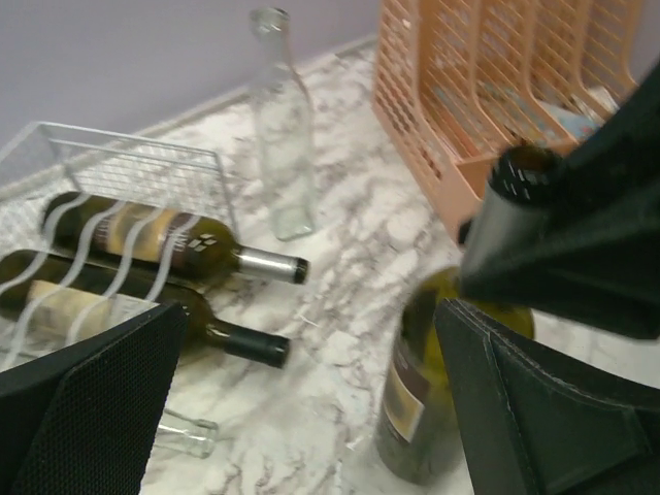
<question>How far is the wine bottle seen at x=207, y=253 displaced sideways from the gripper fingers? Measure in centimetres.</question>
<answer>Just about 12 cm to the left.</answer>
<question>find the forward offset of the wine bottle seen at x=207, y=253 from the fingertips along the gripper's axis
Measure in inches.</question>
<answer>It's 8 in.</answer>
